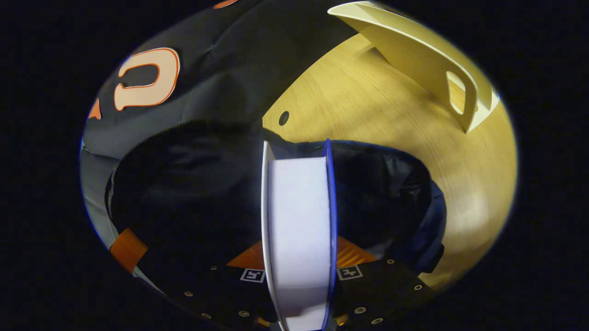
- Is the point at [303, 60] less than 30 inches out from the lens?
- yes
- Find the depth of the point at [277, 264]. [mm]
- The depth is 76 millimeters.
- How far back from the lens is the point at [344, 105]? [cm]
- About 27.8 centimeters from the camera.
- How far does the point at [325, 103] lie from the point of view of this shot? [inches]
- It's roughly 12.7 inches from the lens.
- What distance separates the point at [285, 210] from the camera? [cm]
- Estimated at 8.8 centimeters.
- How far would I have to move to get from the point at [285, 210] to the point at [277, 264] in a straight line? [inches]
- Looks like 1.7 inches.
